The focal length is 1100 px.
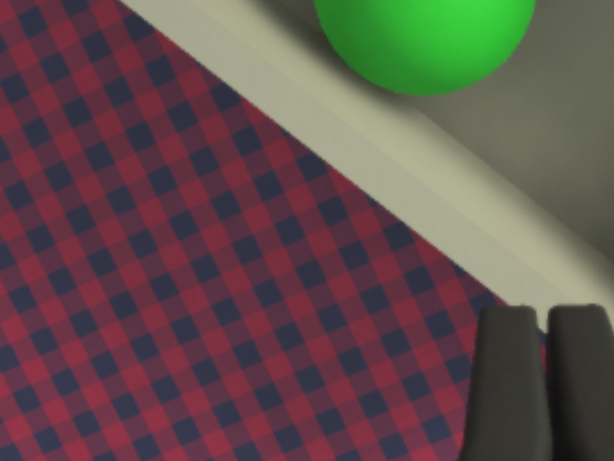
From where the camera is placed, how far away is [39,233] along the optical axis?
0.263m

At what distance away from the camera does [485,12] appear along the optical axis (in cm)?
19.0

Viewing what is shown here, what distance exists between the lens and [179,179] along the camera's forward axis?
25.3 cm

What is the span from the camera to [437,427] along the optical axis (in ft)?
0.817
